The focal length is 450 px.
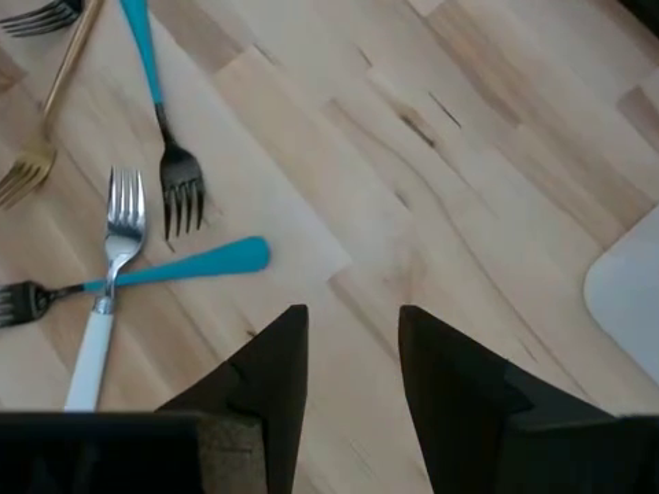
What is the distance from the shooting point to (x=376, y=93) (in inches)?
10.91

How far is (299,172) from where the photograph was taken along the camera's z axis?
0.27 metres

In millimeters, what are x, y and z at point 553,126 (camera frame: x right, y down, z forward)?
(133, -71, 269)

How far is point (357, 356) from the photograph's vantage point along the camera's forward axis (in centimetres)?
25.3

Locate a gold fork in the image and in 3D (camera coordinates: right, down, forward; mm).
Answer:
[41, 135], at (-188, -73, 284)

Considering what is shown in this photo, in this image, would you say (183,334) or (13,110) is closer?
(183,334)

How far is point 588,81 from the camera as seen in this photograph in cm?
27.2

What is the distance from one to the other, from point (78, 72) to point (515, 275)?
0.998 ft

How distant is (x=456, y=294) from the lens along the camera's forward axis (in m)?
0.26

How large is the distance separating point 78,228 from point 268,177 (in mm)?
123

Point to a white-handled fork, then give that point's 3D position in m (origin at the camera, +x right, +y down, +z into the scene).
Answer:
[103, 309], at (-0.132, 0.037, 0.256)

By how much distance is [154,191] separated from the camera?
27.4 centimetres

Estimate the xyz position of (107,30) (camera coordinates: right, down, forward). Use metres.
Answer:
(-0.149, -0.145, 0.294)

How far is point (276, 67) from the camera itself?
0.929ft

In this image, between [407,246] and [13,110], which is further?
[13,110]

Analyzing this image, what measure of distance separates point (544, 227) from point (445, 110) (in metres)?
0.09

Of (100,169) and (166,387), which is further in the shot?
(100,169)

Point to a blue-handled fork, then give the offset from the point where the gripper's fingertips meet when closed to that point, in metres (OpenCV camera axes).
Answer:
[183, 264], offset (-0.094, -0.009, 0.155)

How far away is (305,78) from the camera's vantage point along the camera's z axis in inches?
11.07

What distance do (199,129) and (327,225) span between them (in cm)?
10.2
